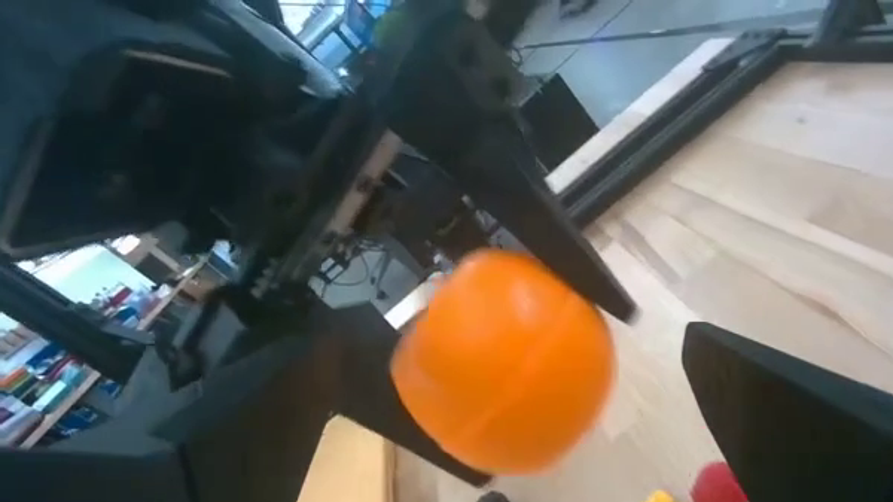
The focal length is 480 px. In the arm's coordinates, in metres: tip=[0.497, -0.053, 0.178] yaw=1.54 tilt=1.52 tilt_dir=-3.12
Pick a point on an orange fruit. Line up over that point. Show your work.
Orange fruit: pixel (506, 358)
Going straight down, the gripper lands at: (521, 345)
Offset right in the picture ≈ -0.003 m
Offset up in the picture ≈ -0.004 m
Picture right, in the arm's axes = (cos(yaw), sin(yaw)) = (cos(1.54), sin(1.54)) = (0.031, 1.000)
Picture up, in the arm's axes = (-sin(yaw), cos(yaw)) = (-1.000, 0.031)
Move = offset right × picture right + offset up × picture up = -0.003 × (0.031, 1.000) + (-0.004) × (-1.000, 0.031) = (0.004, -0.003) m
New position = tip + move = (0.497, -0.053) + (0.004, -0.003) = (0.501, -0.056) m
Length of the move = √(0.004² + (-0.003)²) = 0.005 m
Lined up before moving (within 0.02 m)? 0.005 < 0.02, so yes
